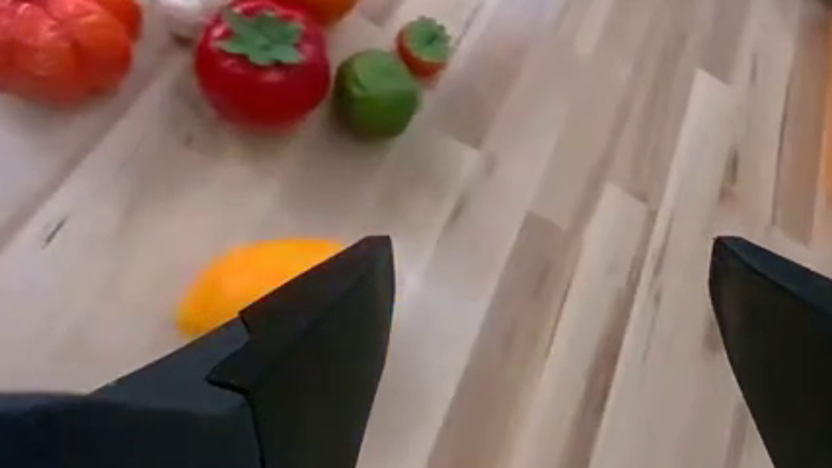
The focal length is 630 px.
What's the lateral misalignment of the tomato @ (262, 61) relative to the jaws? Reply in plain English.
Answer: 5.0 inches to the left, approximately.
The tomato @ (262, 61) — how far ahead of the fingertips along the approach axis? Reply in plain English.
Answer: Approx. 8.0 inches.
